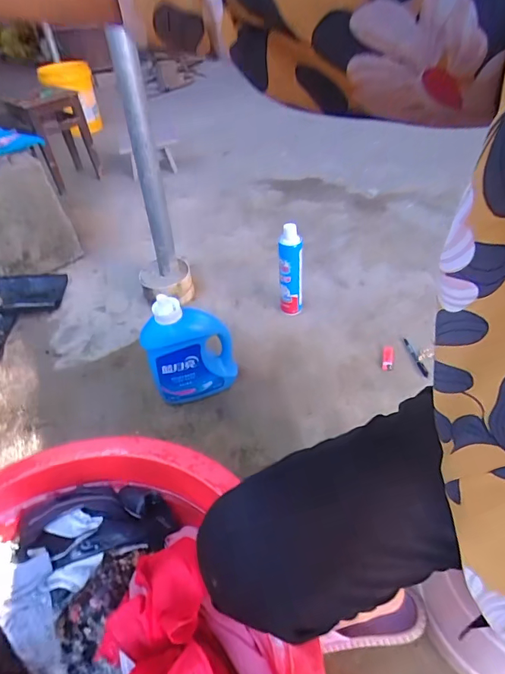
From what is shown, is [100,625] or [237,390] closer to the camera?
[100,625]

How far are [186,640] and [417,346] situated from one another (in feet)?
2.915

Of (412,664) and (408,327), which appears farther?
(408,327)

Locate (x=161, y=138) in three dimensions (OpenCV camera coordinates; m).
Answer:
(-0.483, -1.056, 2.222)

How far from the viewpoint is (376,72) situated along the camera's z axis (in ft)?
0.658

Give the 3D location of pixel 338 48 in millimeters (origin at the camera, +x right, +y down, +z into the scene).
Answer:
(41, -139, 200)

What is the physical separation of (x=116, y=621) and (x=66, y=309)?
108.6 cm

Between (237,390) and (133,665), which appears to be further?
(237,390)

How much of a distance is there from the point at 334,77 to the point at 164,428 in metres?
0.934

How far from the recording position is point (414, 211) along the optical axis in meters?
1.710

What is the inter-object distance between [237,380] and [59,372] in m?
0.558

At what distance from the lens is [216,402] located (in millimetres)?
1031

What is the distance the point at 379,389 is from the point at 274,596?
0.838 m

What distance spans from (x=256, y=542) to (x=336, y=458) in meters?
0.098

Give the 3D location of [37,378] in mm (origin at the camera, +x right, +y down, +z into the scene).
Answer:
(-626, 122, 1212)

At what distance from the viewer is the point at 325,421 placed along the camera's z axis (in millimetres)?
1032

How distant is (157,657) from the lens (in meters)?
0.552

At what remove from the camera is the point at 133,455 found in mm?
757

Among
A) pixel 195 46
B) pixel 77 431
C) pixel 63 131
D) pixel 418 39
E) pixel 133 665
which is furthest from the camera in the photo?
pixel 63 131

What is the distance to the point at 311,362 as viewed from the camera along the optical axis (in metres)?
1.141

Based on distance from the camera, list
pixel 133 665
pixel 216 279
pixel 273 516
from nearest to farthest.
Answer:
pixel 273 516 → pixel 133 665 → pixel 216 279

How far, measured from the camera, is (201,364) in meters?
0.991

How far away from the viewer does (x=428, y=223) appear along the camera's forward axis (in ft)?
5.280
